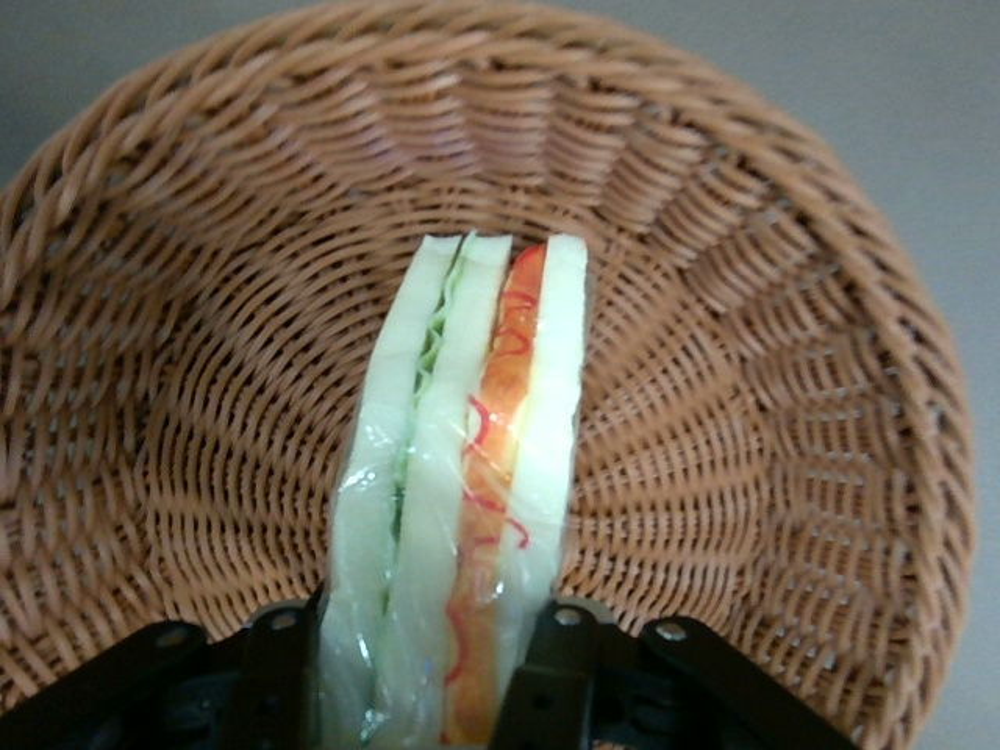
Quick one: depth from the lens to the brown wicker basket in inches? 7.3 in
